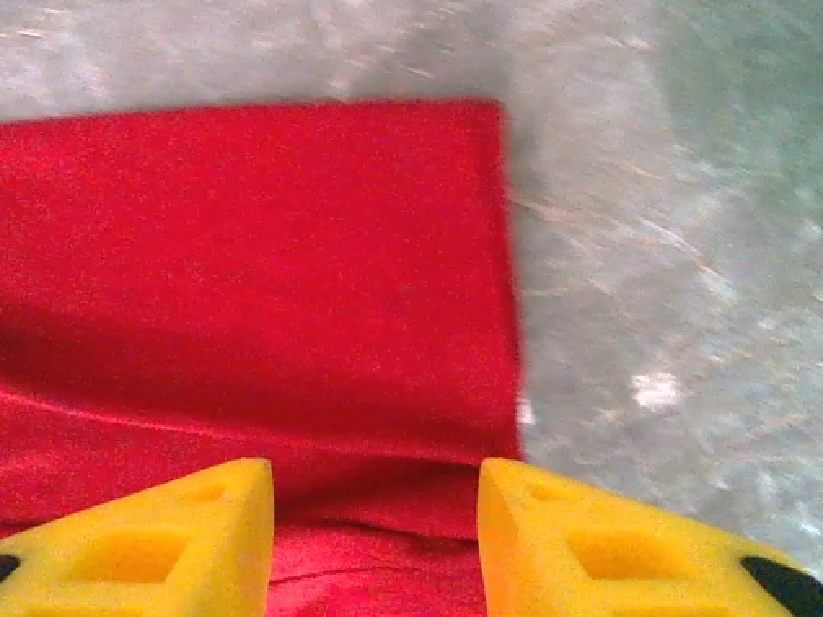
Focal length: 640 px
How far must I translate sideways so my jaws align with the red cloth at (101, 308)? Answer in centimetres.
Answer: 8 centimetres left
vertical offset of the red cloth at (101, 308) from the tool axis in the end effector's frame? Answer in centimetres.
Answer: 3 centimetres down
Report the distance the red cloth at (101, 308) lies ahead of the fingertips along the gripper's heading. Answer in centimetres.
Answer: about 10 centimetres
